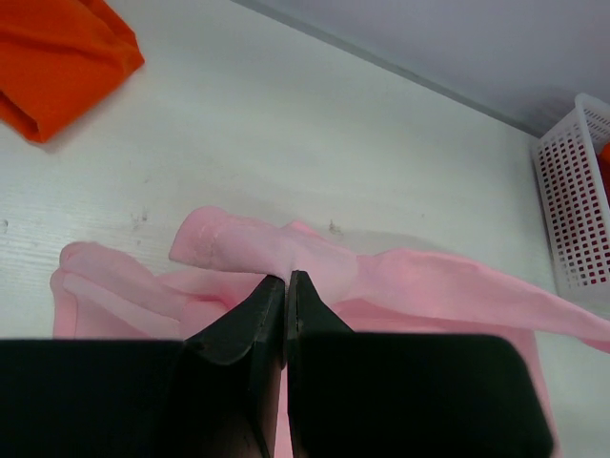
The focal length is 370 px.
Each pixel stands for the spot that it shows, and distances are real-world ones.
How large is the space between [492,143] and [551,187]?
0.12 metres

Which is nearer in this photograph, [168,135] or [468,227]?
[168,135]

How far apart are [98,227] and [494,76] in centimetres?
59.7

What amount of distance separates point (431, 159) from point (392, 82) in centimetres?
12.3

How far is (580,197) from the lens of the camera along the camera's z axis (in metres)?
0.54

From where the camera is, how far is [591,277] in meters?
0.51

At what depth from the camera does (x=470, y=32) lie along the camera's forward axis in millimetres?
505

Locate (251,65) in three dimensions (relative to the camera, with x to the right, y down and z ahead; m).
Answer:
(-0.056, -0.191, 0.417)

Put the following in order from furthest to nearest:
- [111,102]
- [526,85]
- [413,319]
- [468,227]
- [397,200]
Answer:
[526,85] > [468,227] > [397,200] > [413,319] > [111,102]

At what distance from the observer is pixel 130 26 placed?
36.1cm

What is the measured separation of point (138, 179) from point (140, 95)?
8.5 centimetres

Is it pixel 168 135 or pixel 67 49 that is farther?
pixel 168 135

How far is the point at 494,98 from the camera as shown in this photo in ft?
2.06

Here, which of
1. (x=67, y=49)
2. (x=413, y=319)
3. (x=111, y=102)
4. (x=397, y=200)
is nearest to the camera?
(x=67, y=49)

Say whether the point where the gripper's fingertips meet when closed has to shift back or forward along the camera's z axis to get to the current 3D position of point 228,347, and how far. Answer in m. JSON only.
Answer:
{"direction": "back", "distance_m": 0.077}

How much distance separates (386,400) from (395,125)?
0.51 meters

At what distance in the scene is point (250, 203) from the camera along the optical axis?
369 millimetres

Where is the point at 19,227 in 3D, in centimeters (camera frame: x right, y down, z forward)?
(-21.0, -0.6, 27.5)

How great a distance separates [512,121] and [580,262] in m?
0.28

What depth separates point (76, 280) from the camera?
0.915ft

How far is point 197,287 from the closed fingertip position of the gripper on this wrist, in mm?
181

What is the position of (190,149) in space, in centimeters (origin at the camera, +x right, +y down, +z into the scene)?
(-10.6, -8.2, 35.5)

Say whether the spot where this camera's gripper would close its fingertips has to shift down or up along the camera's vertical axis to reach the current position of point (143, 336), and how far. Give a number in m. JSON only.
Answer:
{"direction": "down", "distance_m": 0.061}

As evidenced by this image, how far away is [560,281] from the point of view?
1.850 ft

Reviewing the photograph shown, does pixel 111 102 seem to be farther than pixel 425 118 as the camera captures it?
No

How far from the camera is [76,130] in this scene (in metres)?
0.31

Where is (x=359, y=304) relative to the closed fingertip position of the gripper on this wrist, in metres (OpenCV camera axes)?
(0.061, 0.049, 0.205)
